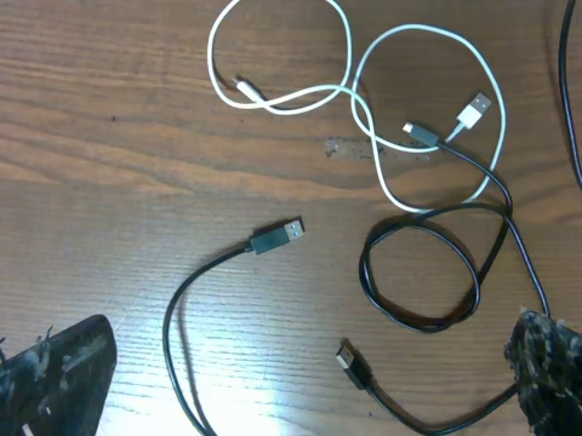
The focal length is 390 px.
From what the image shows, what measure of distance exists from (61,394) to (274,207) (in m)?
0.232

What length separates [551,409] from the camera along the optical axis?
0.073m

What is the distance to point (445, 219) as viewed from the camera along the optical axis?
29.9 centimetres

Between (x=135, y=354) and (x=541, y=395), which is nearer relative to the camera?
(x=541, y=395)

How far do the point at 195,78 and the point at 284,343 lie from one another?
0.704 ft

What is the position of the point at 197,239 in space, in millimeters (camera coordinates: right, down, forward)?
(-71, 16, 304)

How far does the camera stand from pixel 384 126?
0.984ft

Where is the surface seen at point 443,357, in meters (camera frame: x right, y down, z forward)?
(0.118, 0.109, 0.300)

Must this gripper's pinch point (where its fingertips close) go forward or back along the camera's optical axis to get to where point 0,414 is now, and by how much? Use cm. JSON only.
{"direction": "back", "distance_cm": 3.1}

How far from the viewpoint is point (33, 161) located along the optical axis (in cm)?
30.7

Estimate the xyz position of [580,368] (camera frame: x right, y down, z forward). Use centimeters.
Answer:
(4.9, 2.6, 6.4)

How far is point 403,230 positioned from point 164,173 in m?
0.188

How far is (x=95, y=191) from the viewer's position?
30.6 cm

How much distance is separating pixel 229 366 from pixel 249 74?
0.225 meters

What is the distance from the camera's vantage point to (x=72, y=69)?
305mm

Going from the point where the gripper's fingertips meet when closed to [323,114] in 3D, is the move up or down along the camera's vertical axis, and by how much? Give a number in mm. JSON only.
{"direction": "up", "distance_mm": 114}

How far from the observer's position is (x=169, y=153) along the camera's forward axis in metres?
0.304

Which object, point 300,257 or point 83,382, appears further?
point 300,257

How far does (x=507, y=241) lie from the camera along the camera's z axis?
0.980 ft

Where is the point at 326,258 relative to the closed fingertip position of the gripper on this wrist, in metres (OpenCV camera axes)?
(0.024, -0.003, 0.207)

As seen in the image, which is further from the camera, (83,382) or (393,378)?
(393,378)

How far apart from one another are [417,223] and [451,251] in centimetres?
3.5

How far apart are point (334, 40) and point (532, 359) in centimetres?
27.8

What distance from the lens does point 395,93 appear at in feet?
0.982

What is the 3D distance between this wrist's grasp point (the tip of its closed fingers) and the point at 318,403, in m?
0.236
